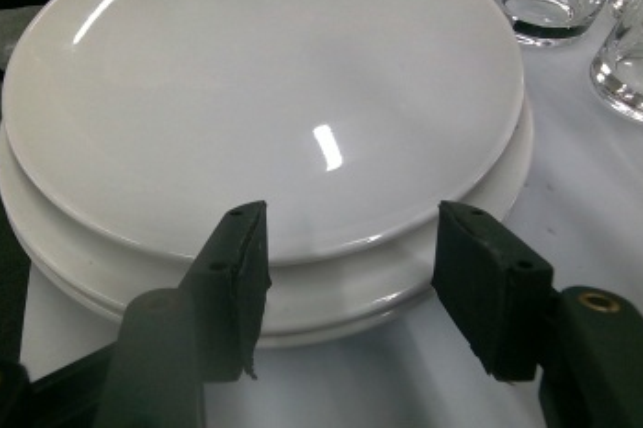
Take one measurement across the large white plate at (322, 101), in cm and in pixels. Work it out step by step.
True size ≈ 16.6 cm
Edges: (8, 125), (513, 125)
Size in the image = 513 - 8 = 505 px
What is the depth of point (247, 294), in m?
0.077
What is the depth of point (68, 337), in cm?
12.7
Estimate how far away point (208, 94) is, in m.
0.167
